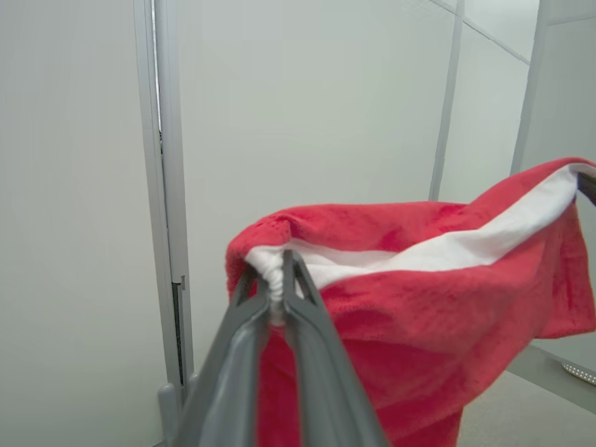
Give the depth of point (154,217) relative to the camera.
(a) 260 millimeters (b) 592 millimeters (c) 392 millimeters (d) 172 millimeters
b
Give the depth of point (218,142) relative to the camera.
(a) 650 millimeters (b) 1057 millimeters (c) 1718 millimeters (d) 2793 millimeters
a
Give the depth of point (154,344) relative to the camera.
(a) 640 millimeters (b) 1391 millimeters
a
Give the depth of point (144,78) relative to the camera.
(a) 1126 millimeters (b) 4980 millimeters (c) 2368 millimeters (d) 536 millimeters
d
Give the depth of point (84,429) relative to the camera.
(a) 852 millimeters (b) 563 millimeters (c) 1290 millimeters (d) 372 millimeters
b
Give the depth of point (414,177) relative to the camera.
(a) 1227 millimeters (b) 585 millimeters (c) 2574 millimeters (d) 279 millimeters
a
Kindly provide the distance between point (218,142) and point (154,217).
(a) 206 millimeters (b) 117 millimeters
a
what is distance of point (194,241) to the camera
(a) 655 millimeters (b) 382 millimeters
a
